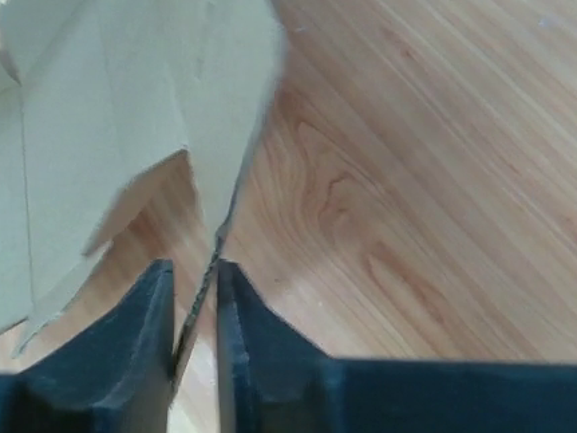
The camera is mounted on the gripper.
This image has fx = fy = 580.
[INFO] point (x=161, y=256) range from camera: 13.0 in
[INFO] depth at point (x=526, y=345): 11.4 in
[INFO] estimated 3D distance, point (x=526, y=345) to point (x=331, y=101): 6.2 in
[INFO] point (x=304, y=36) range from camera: 13.4 in
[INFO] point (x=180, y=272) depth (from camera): 12.8 in
